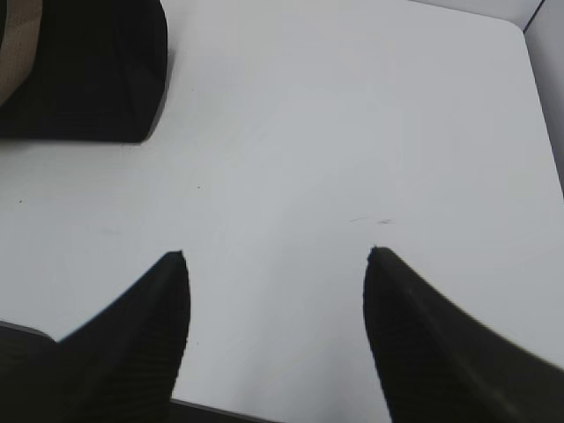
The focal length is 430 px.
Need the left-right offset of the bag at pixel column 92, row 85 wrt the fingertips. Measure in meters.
Roughly 0.151 m to the left for the bag at pixel column 92, row 85.

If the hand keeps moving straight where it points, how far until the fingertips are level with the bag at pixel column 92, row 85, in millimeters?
275 mm from the fingertips.

